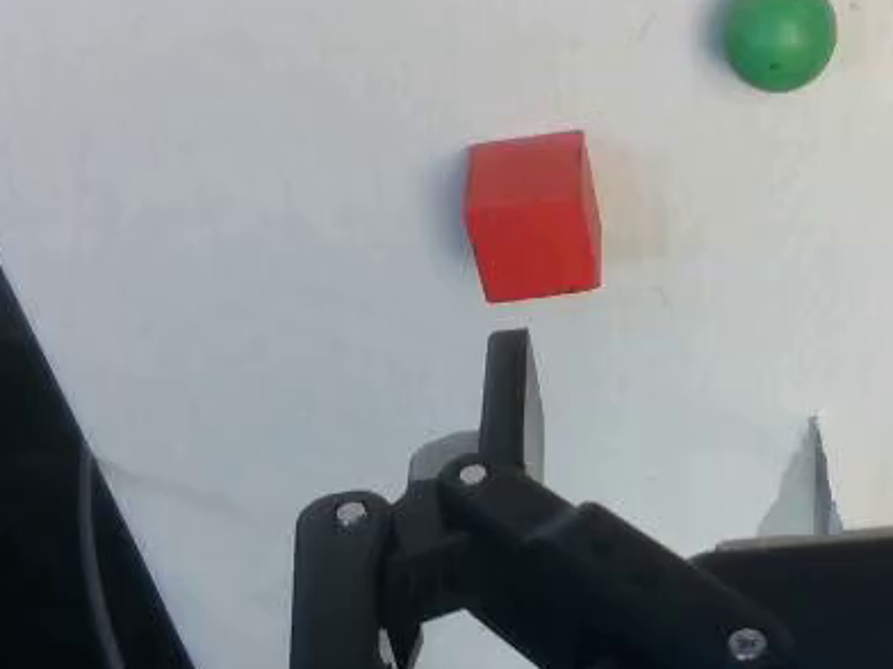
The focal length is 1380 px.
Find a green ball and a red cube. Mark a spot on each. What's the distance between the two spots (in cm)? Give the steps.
Green ball: at (775, 32), depth ~ 51.6 cm
Red cube: at (531, 212), depth ~ 55.9 cm
Offset in the image plane ~ 10.9 cm
Depth offset = 55.9 - 51.6 = 4.3 cm
Distance = sqrt(offset in the image plane**2 + depth offset**2) = sqrt(10.9**2 + 4.3**2) = 11.7 cm
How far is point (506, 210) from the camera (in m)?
0.558
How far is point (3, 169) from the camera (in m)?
0.606
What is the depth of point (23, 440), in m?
1.226
